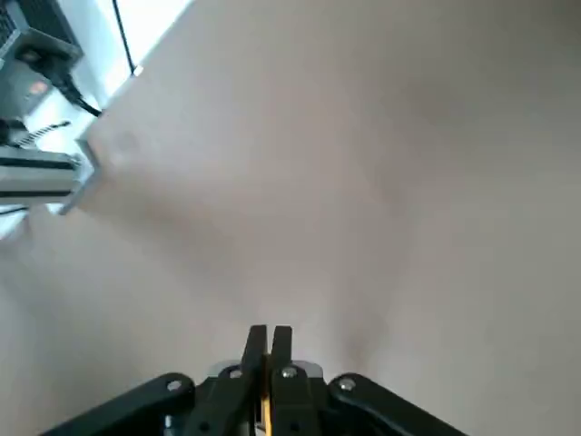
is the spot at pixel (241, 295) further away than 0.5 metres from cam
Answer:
no
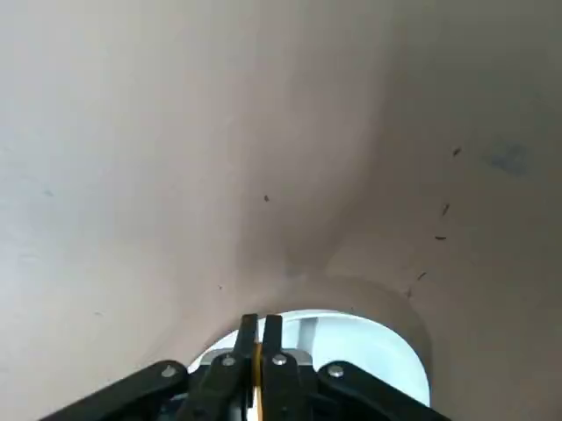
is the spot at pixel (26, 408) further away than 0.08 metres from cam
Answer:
yes
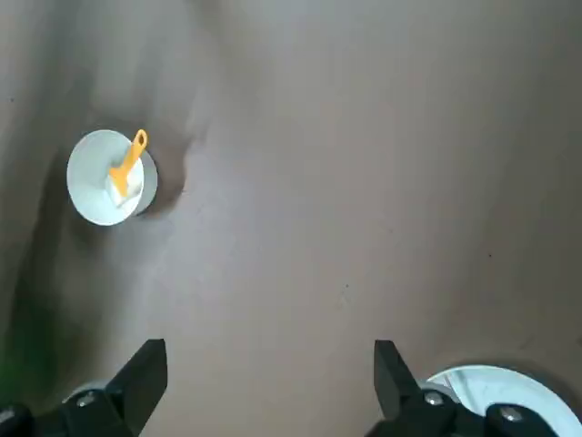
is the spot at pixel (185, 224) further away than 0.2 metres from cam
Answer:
yes
